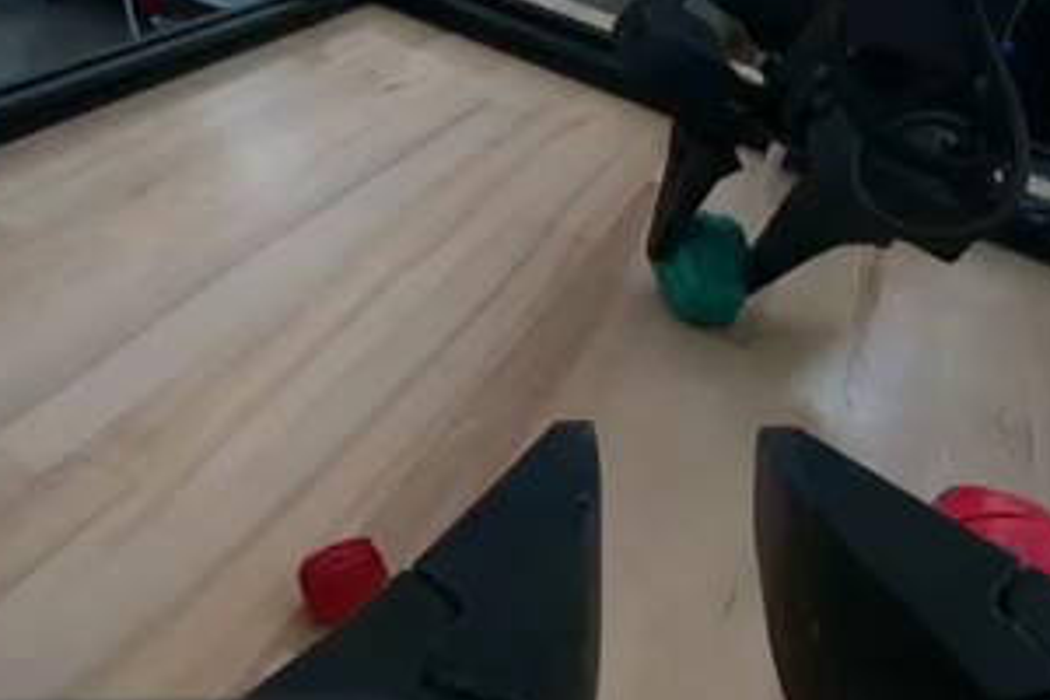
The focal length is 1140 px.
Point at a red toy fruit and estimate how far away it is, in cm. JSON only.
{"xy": [344, 572], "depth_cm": 32.6}
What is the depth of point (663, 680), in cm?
34.7
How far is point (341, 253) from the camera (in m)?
0.510
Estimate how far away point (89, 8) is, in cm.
284.2
